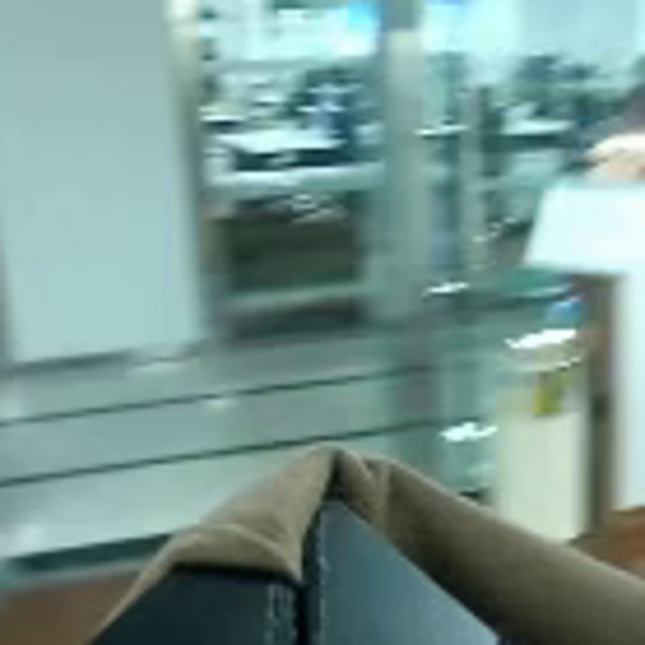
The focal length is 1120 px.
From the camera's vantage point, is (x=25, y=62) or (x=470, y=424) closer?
(x=25, y=62)

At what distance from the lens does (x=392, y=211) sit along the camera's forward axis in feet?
6.833

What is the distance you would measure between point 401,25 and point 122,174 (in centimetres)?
55.6

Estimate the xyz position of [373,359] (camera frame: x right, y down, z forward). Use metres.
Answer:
(0.099, 0.072, 2.170)

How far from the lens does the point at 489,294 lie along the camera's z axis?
217.2 centimetres

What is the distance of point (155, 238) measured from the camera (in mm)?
1998

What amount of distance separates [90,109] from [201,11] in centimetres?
24.9

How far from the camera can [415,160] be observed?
81.19 inches

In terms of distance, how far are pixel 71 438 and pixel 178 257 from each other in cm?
40.3

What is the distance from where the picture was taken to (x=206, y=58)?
6.276 feet

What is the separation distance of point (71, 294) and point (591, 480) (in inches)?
42.94

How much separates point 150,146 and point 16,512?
752 millimetres

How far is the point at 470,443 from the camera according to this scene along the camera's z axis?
2.274 meters

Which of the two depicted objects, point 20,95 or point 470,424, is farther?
point 470,424

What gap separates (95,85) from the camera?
1882 millimetres

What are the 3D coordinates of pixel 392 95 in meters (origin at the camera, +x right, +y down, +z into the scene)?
(0.125, -0.410, 2.024)

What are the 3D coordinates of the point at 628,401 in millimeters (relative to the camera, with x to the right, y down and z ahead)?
(609, 157, 2218)

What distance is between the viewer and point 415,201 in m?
2.087

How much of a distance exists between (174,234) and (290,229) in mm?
212

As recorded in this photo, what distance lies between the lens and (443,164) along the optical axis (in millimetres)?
2083
